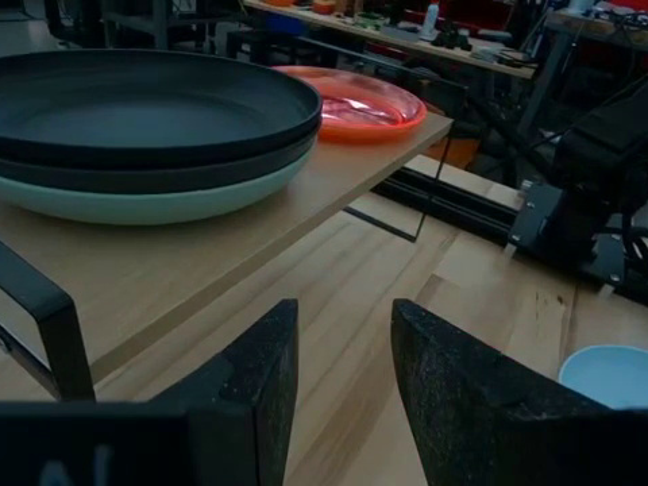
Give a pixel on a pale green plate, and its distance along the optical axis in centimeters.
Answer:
(108, 200), 16.9 centimeters

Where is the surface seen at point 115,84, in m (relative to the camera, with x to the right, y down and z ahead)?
(-0.142, -0.108, 0.293)

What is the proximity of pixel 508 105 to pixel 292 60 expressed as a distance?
1.413m

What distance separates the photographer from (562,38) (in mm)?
2370

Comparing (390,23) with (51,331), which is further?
(390,23)

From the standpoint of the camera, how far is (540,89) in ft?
8.172

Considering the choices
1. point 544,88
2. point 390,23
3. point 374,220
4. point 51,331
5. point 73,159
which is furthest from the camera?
point 390,23

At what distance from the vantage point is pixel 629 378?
0.384 metres

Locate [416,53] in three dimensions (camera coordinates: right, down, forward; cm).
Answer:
(58.9, -121.4, 282.0)

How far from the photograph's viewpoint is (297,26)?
10.254 ft

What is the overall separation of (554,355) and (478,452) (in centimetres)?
39.1

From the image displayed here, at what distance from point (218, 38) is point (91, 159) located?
3.688 meters

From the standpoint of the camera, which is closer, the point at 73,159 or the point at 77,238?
the point at 73,159

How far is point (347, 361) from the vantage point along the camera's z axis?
0.354 meters

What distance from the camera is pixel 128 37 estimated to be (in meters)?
3.491

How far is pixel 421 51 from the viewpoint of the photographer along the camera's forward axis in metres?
2.770

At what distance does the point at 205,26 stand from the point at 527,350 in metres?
3.820

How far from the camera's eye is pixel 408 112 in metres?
0.375
